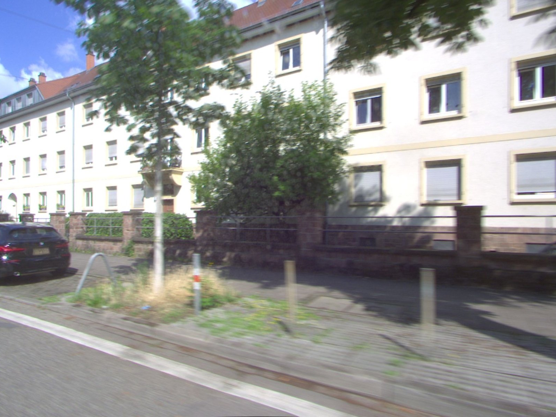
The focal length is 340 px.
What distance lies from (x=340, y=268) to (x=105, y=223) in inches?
409

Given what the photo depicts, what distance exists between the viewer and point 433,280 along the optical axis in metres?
7.40

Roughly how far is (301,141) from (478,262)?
7.90 metres

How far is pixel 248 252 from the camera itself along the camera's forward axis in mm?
9786

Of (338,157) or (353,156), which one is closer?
(338,157)

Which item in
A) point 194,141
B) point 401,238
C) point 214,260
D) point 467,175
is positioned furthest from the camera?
point 194,141

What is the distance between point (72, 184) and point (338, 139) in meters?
21.8

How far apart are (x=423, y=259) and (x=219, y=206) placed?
8014 mm

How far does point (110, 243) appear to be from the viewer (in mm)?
12894

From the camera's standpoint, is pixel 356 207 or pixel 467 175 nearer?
pixel 467 175

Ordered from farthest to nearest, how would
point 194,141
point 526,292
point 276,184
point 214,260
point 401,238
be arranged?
point 194,141, point 401,238, point 276,184, point 214,260, point 526,292

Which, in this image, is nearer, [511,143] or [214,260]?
[214,260]

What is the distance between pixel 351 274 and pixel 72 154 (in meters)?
24.6

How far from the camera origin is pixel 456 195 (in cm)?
1285

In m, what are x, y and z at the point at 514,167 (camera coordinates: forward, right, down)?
(11.90, 7.85, -1.30)

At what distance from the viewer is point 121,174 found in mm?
22045

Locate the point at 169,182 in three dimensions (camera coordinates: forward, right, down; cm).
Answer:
(1980, -638, -148)

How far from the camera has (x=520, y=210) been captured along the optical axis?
11.8 metres

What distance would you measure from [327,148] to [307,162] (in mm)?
1967

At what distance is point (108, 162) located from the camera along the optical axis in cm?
2292

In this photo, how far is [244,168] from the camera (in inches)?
480

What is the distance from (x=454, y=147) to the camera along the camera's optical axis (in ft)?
41.9

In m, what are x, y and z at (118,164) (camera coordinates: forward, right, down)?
(22.16, -10.60, -2.85)
